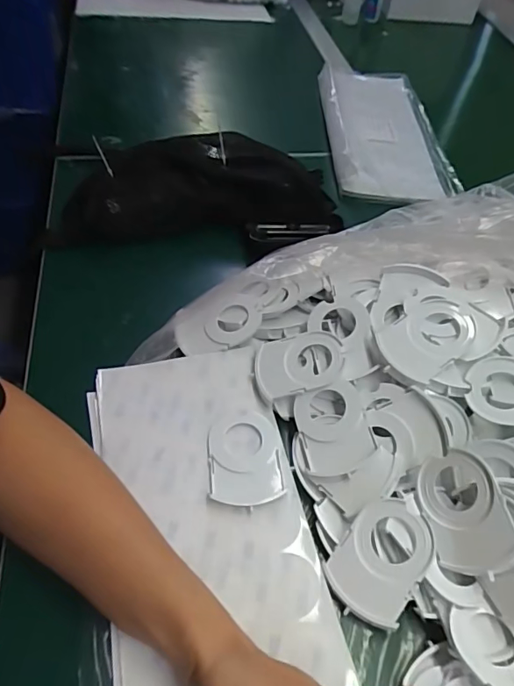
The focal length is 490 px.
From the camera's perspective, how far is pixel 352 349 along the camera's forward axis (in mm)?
416

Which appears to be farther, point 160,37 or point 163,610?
point 160,37

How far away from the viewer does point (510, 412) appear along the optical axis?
356mm

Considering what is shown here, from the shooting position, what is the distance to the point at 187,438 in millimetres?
397

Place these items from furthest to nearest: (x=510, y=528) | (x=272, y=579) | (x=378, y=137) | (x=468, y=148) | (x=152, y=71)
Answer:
(x=468, y=148), (x=152, y=71), (x=378, y=137), (x=272, y=579), (x=510, y=528)

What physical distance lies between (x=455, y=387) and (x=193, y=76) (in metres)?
0.725

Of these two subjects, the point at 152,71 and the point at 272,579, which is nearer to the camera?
the point at 272,579

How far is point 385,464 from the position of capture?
0.364 m

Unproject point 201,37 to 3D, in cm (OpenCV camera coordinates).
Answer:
(-10.8, -59.5, 96.0)

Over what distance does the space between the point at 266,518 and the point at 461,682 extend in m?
0.154

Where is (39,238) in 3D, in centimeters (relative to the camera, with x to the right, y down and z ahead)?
(-66.7, -32.2, 151.5)

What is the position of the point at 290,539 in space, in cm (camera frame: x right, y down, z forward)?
(2.4, 14.0, 35.2)

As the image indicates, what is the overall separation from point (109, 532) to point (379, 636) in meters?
0.189

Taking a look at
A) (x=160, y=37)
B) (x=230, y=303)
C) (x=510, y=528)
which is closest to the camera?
(x=510, y=528)

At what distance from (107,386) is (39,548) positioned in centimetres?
14.1

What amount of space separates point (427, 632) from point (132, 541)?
206mm

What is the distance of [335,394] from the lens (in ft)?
1.325

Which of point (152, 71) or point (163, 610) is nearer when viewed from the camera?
point (163, 610)

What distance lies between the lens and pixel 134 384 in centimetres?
42.1

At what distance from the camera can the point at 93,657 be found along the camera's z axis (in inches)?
11.78

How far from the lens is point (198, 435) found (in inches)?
15.71

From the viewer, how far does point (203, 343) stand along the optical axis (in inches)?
17.53

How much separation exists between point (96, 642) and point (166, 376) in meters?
0.201
